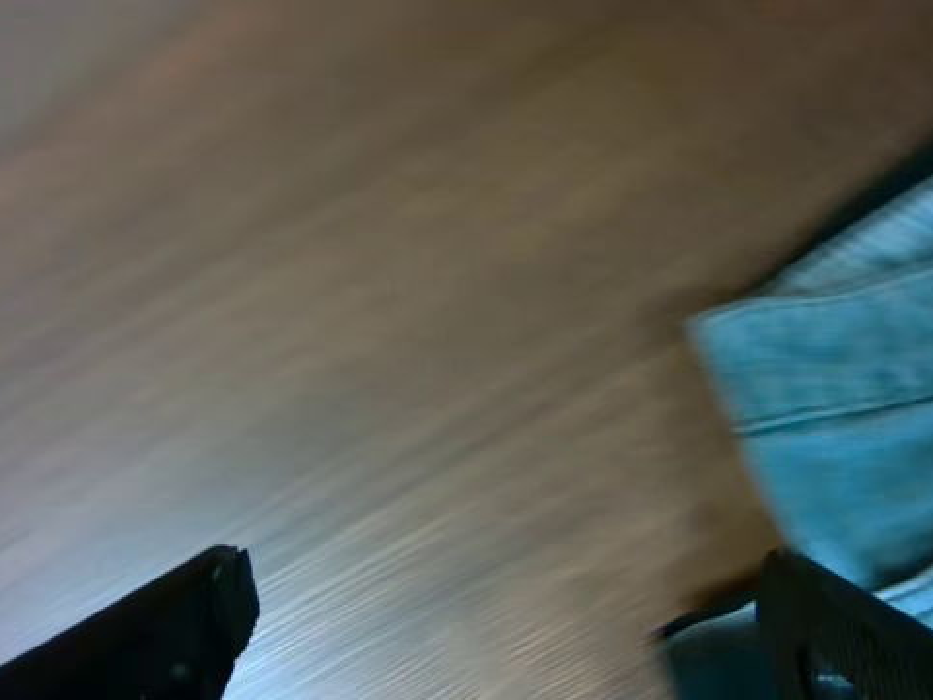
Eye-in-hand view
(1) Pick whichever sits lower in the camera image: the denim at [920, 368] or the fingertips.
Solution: the fingertips
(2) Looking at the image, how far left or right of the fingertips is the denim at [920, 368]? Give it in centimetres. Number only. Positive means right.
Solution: +12.8
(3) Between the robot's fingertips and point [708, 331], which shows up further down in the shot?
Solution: the robot's fingertips
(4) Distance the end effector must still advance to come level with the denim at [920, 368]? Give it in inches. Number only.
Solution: 4.1
